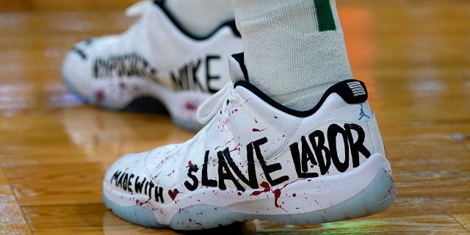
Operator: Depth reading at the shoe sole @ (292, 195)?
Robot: ~1.40 m
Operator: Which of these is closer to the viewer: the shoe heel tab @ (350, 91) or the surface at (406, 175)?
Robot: the shoe heel tab @ (350, 91)
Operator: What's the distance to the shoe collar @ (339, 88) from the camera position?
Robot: ~1.38 m
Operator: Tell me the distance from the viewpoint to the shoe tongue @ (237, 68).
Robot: ~1.45 m
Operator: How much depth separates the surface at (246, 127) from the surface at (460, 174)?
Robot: ~0.29 m
